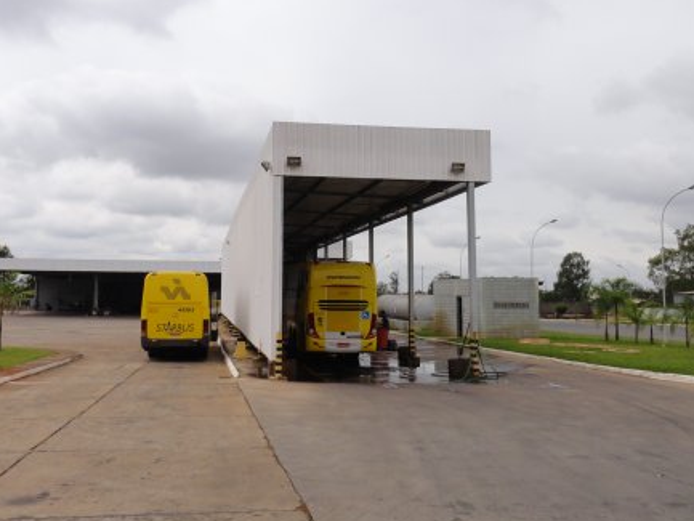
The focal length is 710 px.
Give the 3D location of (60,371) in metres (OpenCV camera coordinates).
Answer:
(-7.66, 2.96, 18.61)

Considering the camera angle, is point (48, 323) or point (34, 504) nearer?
point (34, 504)

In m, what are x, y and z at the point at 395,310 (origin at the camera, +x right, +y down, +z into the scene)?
(3.32, 3.47, 50.53)

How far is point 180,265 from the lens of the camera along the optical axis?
66.2m

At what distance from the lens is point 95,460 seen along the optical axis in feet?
26.4

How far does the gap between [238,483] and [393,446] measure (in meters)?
2.66

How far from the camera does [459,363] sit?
1803 centimetres

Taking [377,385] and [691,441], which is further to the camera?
[377,385]

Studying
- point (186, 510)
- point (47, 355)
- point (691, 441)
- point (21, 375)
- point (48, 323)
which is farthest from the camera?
point (48, 323)

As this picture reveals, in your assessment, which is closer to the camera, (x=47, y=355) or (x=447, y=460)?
(x=447, y=460)

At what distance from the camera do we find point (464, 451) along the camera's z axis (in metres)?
9.09

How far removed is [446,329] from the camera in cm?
3867

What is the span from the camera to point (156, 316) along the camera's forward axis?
22090 millimetres

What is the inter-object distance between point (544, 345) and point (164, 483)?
25.2 meters

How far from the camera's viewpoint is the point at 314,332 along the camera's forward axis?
1953cm

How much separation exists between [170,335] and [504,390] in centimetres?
1086

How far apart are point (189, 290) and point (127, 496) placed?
1618 centimetres

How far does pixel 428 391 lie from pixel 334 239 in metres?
24.4

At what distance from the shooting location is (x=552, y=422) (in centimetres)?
1167

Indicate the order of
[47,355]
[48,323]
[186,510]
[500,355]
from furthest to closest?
[48,323], [500,355], [47,355], [186,510]

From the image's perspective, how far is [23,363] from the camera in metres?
19.2

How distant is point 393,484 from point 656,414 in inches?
285

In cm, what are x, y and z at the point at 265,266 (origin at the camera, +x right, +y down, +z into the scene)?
(-211, 17, 1819)
